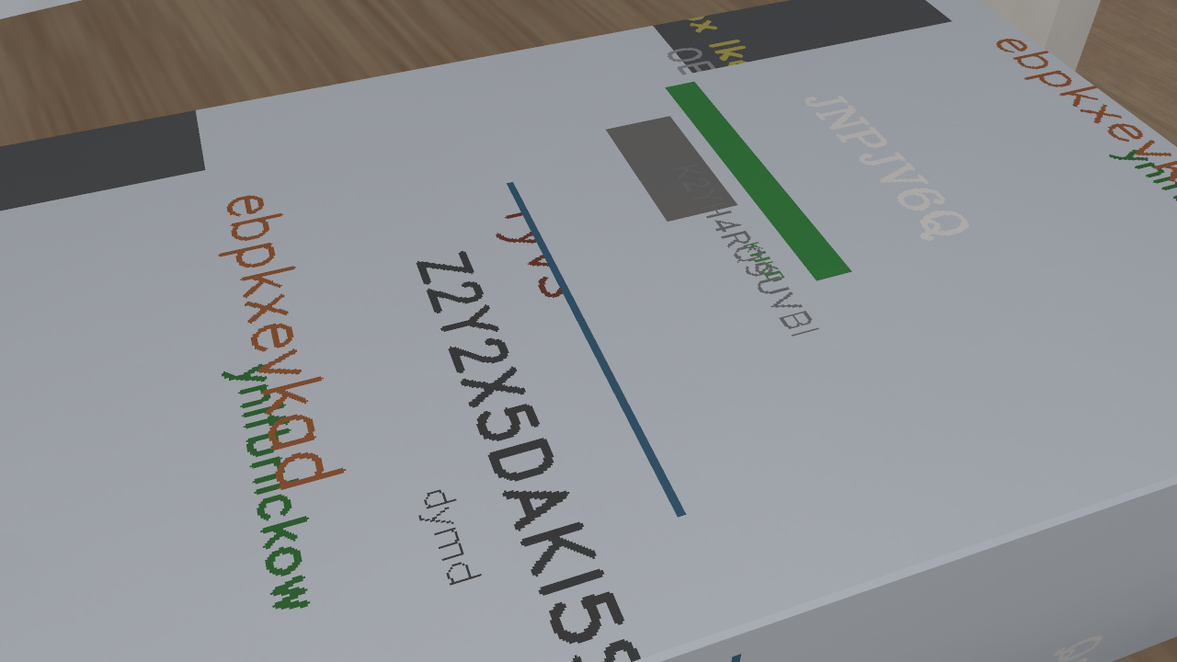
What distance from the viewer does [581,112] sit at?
215mm

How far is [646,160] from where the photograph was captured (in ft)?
0.666

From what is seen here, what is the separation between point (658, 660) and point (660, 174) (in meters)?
0.101

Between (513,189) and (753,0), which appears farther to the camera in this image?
(753,0)

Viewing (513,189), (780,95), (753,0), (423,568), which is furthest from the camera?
(753,0)

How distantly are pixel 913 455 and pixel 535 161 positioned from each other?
0.093m

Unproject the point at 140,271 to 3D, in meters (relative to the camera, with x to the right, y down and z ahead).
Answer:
(-0.078, -0.010, 0.180)

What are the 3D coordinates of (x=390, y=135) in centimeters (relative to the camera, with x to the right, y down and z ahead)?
(-4.0, -3.9, 21.0)

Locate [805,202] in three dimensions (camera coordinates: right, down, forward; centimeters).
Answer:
(4.0, -2.4, 19.3)

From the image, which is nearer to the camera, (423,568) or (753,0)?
(423,568)

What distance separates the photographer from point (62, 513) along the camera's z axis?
144 mm

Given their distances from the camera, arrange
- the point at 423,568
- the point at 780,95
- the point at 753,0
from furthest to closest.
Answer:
the point at 753,0 → the point at 780,95 → the point at 423,568

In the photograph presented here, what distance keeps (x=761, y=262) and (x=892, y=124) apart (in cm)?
5.3

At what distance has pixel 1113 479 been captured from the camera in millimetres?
147

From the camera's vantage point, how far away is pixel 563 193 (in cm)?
19.5

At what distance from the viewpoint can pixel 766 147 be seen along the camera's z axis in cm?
20.6

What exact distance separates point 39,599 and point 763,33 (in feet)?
0.603

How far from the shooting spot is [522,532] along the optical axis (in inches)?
5.55

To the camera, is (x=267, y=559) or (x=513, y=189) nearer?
(x=267, y=559)

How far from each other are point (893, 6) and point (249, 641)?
20.1cm

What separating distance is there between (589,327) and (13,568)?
0.089m

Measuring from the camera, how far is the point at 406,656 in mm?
128

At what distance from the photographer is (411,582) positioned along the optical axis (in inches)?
5.33
